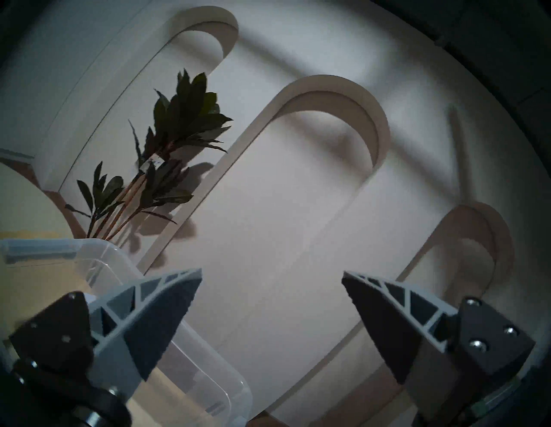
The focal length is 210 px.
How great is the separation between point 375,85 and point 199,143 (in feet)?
3.830

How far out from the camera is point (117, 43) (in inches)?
56.94

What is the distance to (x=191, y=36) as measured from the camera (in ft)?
5.200

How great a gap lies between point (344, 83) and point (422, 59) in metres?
0.630

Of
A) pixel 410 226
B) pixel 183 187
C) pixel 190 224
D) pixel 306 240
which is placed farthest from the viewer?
pixel 190 224

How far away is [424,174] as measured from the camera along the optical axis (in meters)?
1.183

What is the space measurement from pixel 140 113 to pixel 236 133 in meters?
0.954

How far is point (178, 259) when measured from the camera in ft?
4.943

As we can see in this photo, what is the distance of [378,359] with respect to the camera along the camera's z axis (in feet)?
4.343

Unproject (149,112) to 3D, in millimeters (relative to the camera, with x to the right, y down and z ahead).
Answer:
(-1002, -817, 1567)

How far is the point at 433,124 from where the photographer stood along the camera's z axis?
1.189m

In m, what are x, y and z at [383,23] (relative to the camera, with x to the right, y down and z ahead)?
(0.827, -1.417, 1.248)

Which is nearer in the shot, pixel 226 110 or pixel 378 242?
pixel 378 242

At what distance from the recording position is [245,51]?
4.363ft

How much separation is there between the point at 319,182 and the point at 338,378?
4.616 feet

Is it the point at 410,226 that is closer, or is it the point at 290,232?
the point at 410,226

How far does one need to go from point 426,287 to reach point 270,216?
1.204 m

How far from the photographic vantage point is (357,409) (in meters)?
1.309

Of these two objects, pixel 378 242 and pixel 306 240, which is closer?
pixel 378 242

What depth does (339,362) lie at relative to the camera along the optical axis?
135.2 centimetres

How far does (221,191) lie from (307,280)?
847 mm

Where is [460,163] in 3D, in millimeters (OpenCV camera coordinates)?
(1203, -324, 1160)

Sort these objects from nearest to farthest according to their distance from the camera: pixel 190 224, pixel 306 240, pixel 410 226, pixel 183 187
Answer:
1. pixel 410 226
2. pixel 183 187
3. pixel 306 240
4. pixel 190 224
